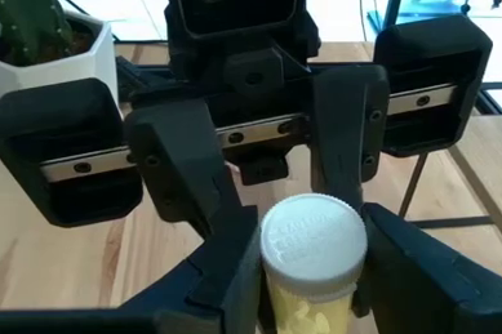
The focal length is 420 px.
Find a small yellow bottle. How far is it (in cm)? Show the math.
Location: (312, 228)
Edges: (270, 287), (355, 287)
Apparent span = 355 − 270 = 85 px
Actual span ≈ 2.0 cm
Distance = focal length × actual span / apparent span = 420 × 2.0 / 85 = 9.9 cm
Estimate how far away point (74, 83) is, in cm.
15.2
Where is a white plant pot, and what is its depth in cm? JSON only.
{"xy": [5, 78], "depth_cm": 42.2}
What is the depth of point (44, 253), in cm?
40.7
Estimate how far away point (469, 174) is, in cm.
31.9
